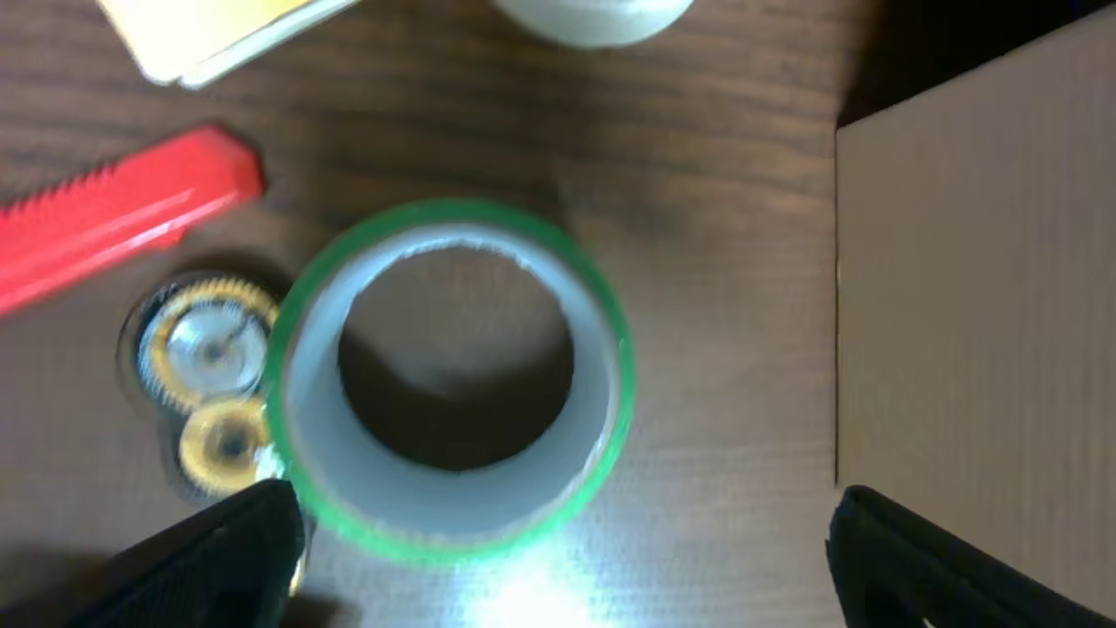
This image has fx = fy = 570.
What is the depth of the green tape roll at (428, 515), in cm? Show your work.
True size ~ 7.7 cm
Opposite edges: (381, 214), (517, 545)
Size in the image = sqrt((517 - 381)**2 + (545 - 214)**2) = 358 px
Depth = focal length * true size / size in the image = 570 * 7.7 / 358 = 12.3 cm
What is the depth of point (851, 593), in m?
0.089
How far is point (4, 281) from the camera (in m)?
0.154
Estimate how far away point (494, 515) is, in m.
0.135
